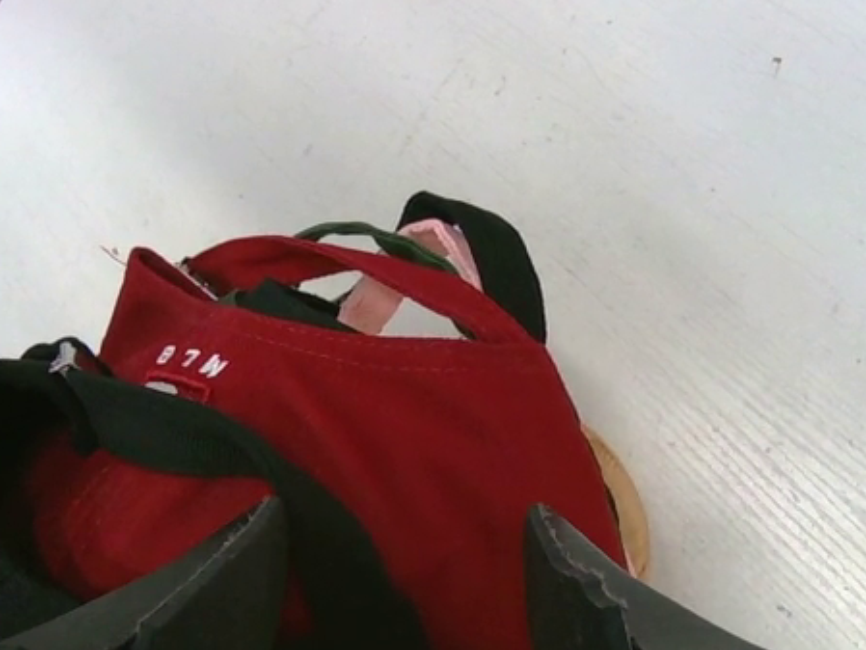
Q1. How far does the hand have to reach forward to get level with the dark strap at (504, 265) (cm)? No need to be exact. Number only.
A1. 8

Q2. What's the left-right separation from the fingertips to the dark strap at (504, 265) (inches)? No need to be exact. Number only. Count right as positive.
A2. 1

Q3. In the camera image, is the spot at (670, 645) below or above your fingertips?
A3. below

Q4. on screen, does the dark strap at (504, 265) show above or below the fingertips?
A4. above

